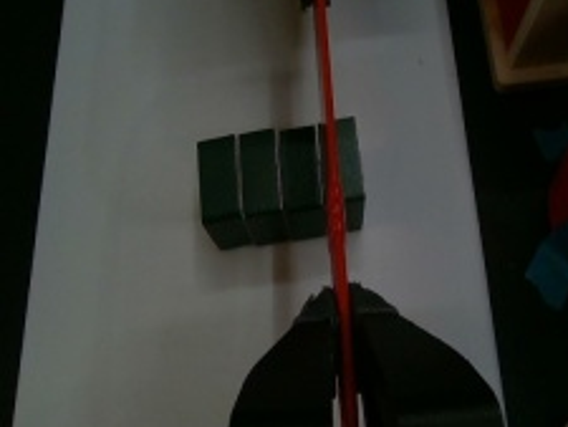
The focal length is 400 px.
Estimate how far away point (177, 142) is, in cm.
26.6
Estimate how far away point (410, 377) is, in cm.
8.1
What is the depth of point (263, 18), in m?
0.290
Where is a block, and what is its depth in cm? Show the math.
Pixel: (218, 170)
Opposite edges: (199, 196), (239, 191)
Size in the image = sqrt((239 - 199)^2 + (196 - 191)^2) = 40 px
Physical size ≈ 2.2 cm
Depth = focal length * physical size / size in the image = 400 * 2.2 / 40 = 22.0 cm
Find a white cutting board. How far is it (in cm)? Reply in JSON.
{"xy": [142, 337], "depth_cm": 23.5}
